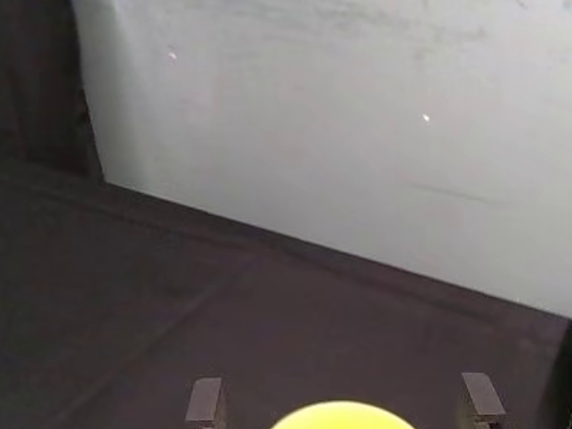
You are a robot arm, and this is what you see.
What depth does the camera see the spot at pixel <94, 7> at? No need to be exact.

About 92 centimetres from the camera.

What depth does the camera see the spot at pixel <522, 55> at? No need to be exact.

About 59 centimetres from the camera.

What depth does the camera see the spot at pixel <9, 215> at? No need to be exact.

About 57 centimetres from the camera.

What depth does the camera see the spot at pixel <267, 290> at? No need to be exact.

About 44 centimetres from the camera.

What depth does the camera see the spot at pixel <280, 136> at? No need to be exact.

About 81 centimetres from the camera.

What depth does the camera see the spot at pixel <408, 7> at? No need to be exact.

About 64 centimetres from the camera.

